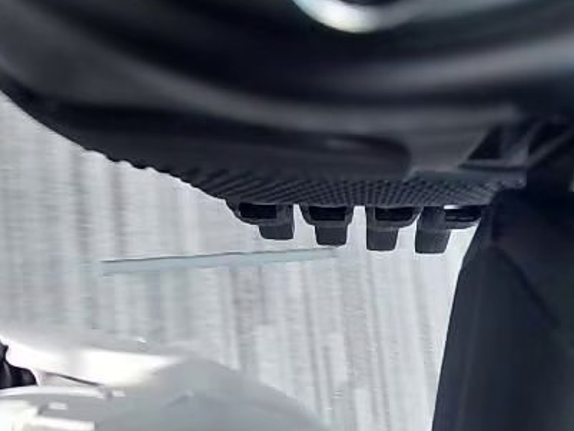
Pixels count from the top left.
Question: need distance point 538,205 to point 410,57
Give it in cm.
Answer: 2.4 cm

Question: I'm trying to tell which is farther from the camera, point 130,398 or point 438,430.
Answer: Point 130,398

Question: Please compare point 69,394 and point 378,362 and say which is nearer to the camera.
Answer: Point 69,394

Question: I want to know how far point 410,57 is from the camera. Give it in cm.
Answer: 4.7 cm

